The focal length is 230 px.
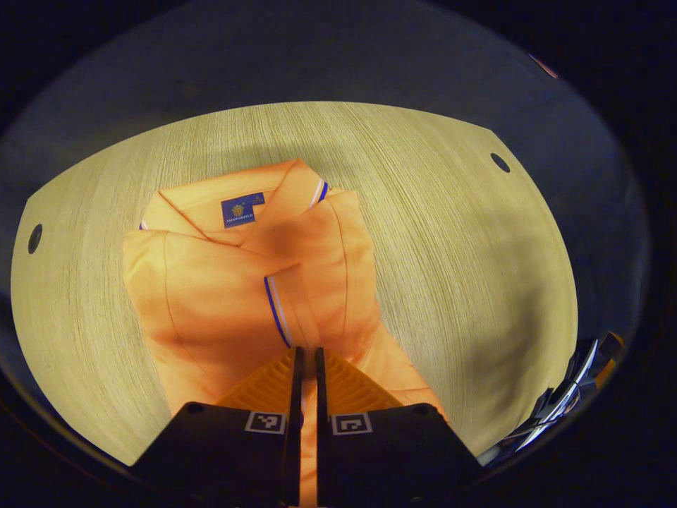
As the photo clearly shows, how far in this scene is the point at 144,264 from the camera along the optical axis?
0.141 metres

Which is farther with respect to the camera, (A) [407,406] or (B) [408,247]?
(B) [408,247]

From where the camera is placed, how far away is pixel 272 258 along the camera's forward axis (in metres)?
0.169

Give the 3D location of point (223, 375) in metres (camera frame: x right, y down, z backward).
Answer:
(-0.085, 0.105, -0.132)

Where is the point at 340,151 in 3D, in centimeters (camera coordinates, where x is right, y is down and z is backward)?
(0.6, -13.7, -24.1)

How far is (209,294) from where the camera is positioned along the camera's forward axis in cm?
14.8

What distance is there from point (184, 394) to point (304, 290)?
0.487 feet

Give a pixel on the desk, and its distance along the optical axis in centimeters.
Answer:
[457,282], 20.9 centimeters

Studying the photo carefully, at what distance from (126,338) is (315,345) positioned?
184 mm

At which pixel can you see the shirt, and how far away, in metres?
[253, 282], 0.159 metres

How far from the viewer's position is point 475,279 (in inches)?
8.49

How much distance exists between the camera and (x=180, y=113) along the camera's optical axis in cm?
20.8

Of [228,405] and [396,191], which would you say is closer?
[228,405]

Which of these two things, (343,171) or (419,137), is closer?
(343,171)

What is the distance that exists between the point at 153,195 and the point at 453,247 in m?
0.325

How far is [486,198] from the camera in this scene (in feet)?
0.876

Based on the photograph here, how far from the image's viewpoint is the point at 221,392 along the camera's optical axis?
0.408ft

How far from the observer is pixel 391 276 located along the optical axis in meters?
0.198

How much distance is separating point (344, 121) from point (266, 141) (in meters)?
0.116
